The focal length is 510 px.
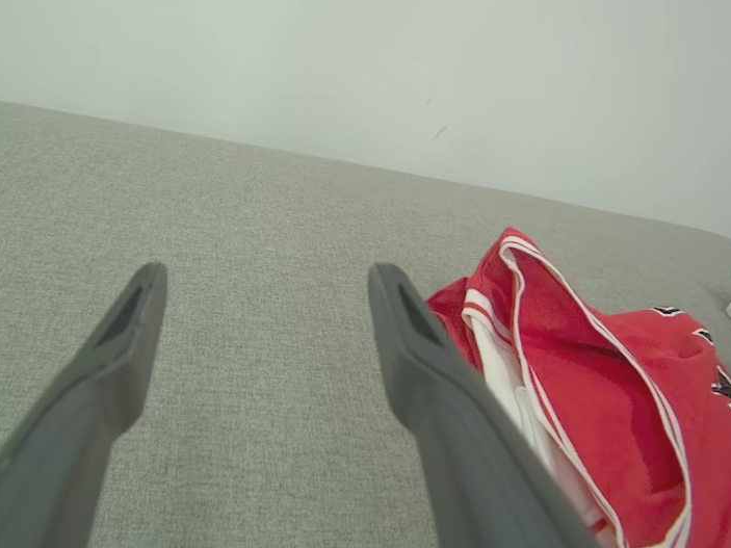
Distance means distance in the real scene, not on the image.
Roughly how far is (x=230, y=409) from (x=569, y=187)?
0.695 metres

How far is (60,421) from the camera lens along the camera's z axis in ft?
0.210

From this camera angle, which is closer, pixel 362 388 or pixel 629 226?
pixel 362 388

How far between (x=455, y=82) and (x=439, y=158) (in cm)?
10.3

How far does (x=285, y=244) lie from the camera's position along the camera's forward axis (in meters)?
0.326

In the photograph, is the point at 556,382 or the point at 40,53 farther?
the point at 40,53

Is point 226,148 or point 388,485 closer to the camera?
point 388,485

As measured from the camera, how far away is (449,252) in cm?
39.2

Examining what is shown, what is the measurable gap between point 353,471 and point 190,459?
0.069 metres

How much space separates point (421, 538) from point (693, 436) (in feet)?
0.464

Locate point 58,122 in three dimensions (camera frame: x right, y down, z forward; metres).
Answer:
(-0.251, -0.124, 0.373)

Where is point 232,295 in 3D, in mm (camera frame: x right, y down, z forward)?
(-73, 13, 275)

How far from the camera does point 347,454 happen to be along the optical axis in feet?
0.767

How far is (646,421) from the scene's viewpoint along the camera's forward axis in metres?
0.277

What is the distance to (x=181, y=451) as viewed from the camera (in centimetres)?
20.4

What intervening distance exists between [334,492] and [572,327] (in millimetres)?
154

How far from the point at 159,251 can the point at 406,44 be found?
1.448 feet

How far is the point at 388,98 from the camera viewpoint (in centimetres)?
63.4

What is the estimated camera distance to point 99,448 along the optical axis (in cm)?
7.0

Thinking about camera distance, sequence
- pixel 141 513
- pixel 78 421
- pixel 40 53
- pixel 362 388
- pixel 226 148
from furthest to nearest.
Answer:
1. pixel 40 53
2. pixel 226 148
3. pixel 362 388
4. pixel 141 513
5. pixel 78 421

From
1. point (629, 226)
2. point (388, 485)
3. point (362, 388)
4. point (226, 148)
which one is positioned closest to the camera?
point (388, 485)

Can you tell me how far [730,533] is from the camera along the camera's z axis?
25.1 cm

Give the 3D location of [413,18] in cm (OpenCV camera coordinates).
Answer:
(5.5, -29.3, 58.2)
